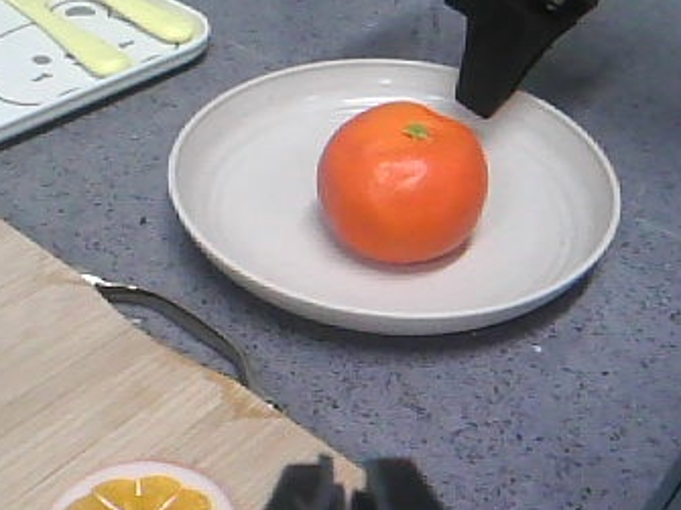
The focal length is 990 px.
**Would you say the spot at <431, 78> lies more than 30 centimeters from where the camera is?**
Yes.

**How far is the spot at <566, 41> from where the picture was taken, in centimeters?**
61.4 centimeters.

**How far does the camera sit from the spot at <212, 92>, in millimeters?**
545 millimeters.

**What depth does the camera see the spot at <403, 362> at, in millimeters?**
387 millimeters.

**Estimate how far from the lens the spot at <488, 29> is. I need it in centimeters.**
47.7 centimeters.

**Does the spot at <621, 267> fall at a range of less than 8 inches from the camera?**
No.

